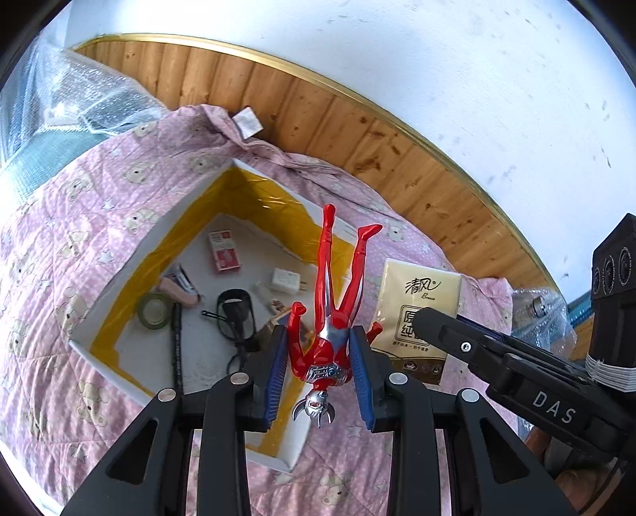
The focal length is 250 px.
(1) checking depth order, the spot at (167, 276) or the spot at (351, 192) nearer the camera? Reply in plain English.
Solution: That would be the spot at (167, 276).
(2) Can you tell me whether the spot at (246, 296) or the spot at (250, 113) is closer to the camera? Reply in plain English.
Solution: Should be the spot at (246, 296).
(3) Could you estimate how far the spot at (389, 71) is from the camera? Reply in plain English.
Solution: 32.7 cm or so.
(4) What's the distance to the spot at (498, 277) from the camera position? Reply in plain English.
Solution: 61.2 cm, roughly.
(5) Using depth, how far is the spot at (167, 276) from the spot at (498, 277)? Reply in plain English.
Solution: Roughly 83.4 cm.
